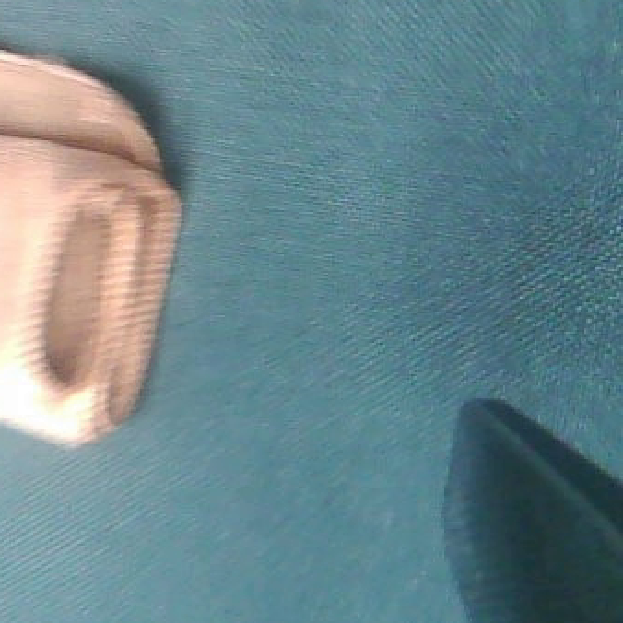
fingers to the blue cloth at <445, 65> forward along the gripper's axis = 13.1 centimetres
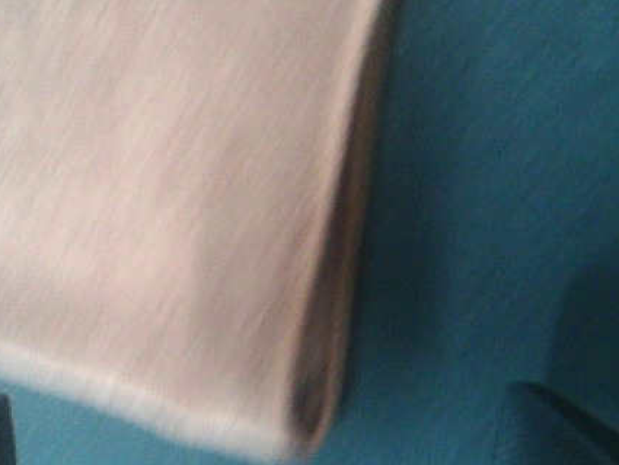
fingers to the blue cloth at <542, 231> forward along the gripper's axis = 1.6 centimetres
